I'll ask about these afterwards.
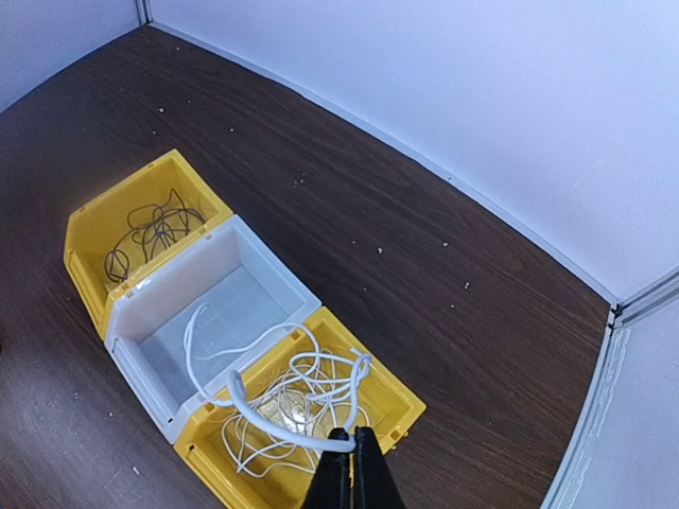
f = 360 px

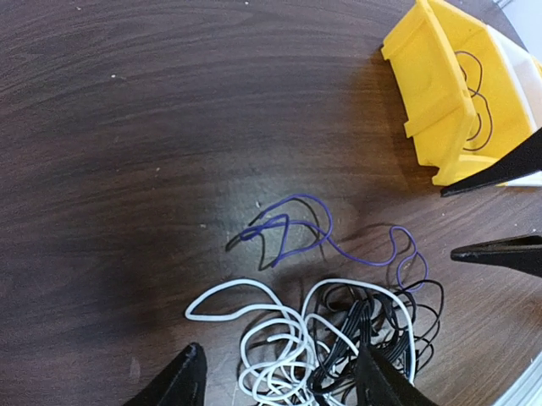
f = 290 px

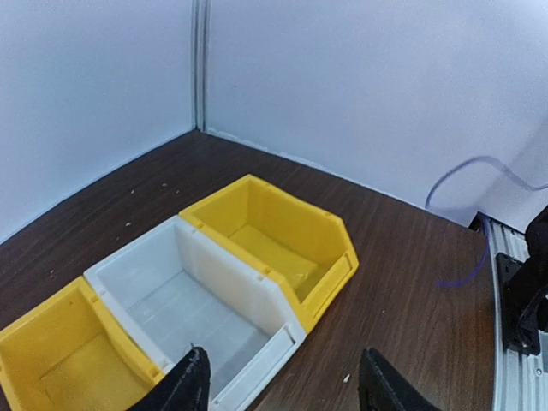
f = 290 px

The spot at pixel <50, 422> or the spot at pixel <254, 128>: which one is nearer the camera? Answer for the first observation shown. spot at pixel <50, 422>
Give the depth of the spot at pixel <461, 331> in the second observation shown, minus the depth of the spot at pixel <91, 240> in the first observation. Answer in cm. -11.3
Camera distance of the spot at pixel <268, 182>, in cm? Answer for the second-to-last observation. 19.6
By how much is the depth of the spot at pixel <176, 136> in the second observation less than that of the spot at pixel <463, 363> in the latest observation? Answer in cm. 7.5
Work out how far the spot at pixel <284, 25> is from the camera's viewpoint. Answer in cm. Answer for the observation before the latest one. 22.9
